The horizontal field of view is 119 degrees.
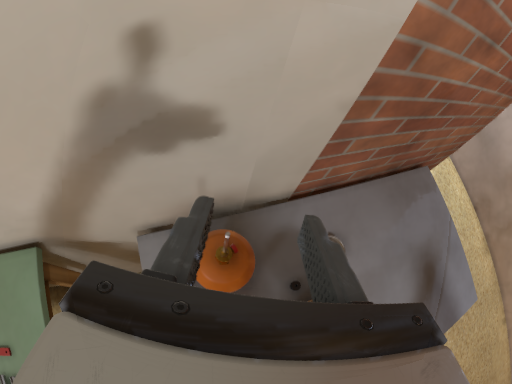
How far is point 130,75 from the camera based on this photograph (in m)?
0.210

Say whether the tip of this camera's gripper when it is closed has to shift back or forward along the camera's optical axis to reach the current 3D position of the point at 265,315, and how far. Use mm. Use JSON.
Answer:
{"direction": "back", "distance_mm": 94}

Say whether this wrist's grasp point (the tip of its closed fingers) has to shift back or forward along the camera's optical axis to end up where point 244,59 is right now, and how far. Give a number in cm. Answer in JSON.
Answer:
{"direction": "forward", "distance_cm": 9.0}

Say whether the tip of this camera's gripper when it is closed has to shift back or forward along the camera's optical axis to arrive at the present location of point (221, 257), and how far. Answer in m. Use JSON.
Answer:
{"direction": "forward", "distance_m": 0.276}

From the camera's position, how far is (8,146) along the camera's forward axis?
201mm

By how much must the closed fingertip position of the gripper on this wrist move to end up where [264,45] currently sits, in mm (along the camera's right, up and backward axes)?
(8, 172, -78)

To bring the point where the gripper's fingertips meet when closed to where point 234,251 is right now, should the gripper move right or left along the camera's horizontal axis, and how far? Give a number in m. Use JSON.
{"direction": "left", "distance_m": 0.040}

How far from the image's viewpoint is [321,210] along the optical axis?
0.700 meters

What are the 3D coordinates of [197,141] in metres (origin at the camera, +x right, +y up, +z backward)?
(-0.086, 0.075, -0.354)

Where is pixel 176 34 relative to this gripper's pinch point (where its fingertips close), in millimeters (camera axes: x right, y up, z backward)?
(-74, 162, -36)

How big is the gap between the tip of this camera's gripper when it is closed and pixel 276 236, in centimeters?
50.9

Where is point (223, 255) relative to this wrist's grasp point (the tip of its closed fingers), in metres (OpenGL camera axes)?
(-0.056, -0.090, -0.257)

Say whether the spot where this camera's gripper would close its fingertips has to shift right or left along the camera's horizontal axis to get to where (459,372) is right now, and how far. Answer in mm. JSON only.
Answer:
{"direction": "right", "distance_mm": 55}

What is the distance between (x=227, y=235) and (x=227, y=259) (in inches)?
5.76

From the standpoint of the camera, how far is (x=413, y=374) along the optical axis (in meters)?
0.041

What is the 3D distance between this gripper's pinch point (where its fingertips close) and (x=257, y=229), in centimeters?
50.3

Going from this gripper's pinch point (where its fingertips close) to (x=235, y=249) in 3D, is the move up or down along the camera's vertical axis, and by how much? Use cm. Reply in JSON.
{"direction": "down", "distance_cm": 8.8}

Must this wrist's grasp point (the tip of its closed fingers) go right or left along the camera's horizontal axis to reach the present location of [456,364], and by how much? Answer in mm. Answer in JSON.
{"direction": "right", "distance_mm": 56}
